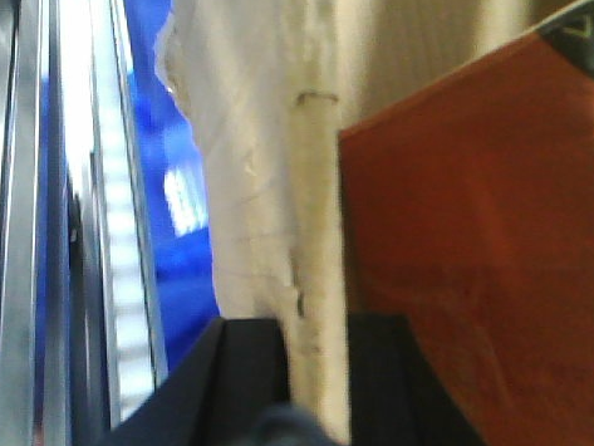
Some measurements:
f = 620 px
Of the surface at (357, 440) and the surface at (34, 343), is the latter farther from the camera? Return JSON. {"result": true}
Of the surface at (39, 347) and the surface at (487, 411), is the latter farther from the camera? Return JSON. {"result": false}
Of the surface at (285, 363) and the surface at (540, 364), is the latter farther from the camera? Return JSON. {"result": true}
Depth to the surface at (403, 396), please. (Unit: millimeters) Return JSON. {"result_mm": 81}
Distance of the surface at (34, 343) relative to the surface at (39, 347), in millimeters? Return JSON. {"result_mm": 4}
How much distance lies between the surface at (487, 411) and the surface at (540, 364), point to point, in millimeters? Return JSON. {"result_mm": 41}
